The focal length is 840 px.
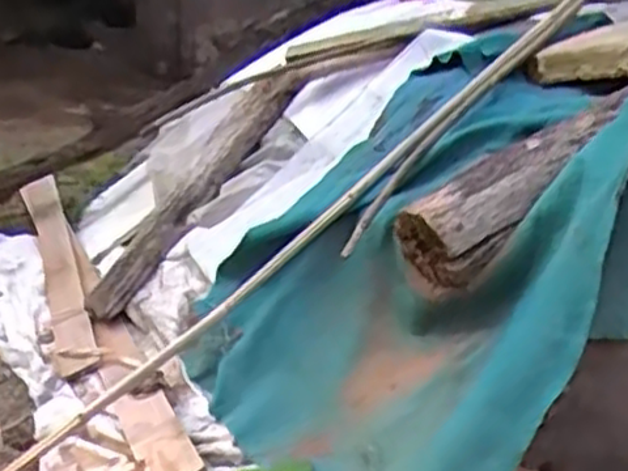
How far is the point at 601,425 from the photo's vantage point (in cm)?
119.4

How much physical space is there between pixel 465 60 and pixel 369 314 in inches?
20.35

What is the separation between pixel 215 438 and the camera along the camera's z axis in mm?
1306

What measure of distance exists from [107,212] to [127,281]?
1.893 ft

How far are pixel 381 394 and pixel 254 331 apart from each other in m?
0.26

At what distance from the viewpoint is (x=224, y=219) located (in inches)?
62.62

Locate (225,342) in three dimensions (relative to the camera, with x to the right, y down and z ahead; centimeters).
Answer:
(-14.4, 17.4, 137.2)

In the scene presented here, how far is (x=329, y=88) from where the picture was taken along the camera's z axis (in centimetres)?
176.8

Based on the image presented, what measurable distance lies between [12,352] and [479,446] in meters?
0.94

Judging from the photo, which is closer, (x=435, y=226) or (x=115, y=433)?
(x=435, y=226)

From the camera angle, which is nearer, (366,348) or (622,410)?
(622,410)

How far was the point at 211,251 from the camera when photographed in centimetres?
157.4

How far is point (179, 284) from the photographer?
1.57m

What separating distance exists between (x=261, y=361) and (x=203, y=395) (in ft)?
0.39

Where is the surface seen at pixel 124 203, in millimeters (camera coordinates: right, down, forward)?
(-476, -81, 2122)

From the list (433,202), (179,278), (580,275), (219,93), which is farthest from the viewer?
(219,93)

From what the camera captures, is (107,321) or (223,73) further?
(223,73)

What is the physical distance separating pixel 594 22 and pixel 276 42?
815 mm

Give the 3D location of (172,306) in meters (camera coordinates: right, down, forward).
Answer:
(-0.260, 0.131, 1.544)

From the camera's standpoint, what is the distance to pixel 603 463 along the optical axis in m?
1.22

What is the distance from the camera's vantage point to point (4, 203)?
2.18 meters

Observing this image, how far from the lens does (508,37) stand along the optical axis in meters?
1.56

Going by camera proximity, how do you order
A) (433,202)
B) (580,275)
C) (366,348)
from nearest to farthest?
(580,275)
(433,202)
(366,348)
